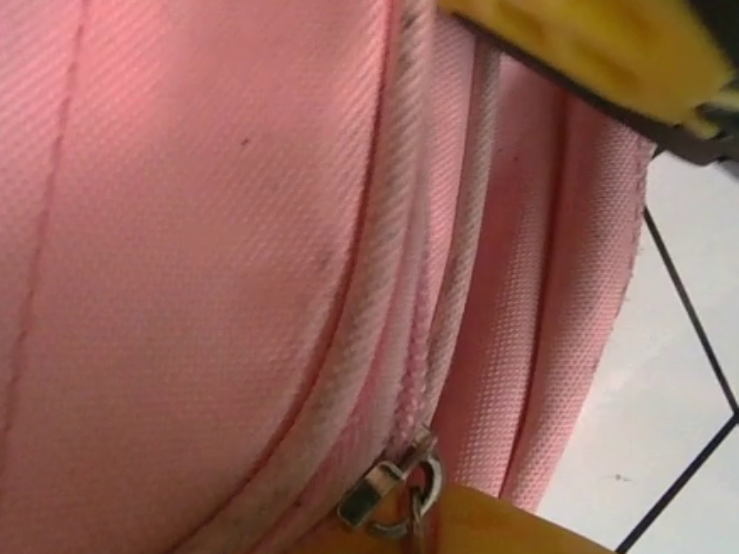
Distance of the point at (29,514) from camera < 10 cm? yes
